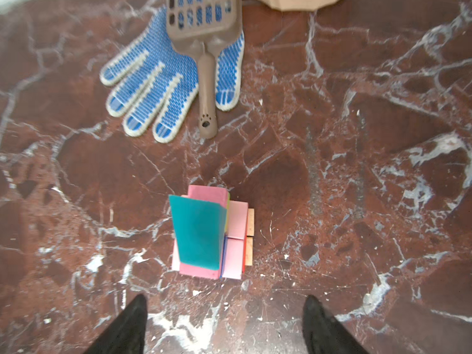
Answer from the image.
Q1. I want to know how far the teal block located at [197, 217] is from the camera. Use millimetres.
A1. 126 mm, roughly.

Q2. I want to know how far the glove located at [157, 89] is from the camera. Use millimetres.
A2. 256 mm, roughly.

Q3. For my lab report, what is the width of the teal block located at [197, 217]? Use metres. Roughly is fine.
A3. That'd be about 0.03 m.

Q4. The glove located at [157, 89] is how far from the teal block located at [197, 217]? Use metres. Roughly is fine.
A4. Best guess: 0.19 m.

